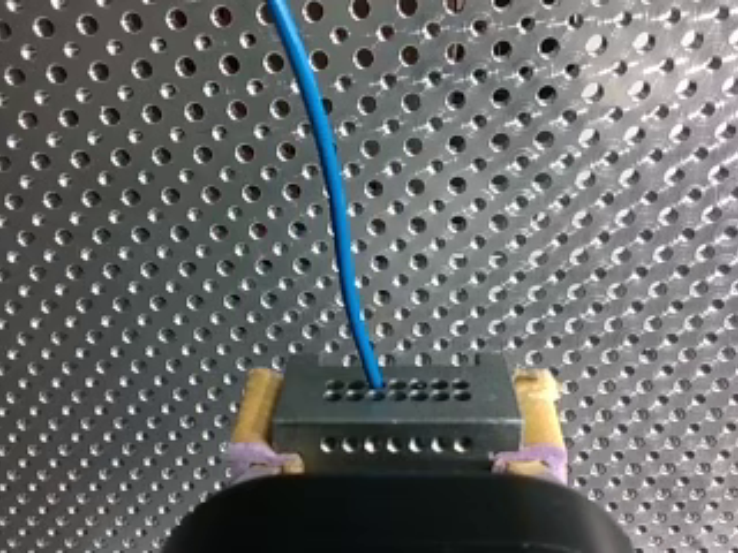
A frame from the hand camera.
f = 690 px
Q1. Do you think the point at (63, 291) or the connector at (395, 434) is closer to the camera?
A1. The connector at (395, 434).

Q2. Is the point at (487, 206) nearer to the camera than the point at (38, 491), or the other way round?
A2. The point at (487, 206).

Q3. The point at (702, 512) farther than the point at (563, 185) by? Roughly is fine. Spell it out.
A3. Nine centimetres.

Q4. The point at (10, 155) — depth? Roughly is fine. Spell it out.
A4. Thirty-four centimetres.

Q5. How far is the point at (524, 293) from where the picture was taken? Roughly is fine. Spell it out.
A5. Thirty-five centimetres.

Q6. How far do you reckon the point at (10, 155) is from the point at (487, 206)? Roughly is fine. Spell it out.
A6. Twenty-three centimetres.

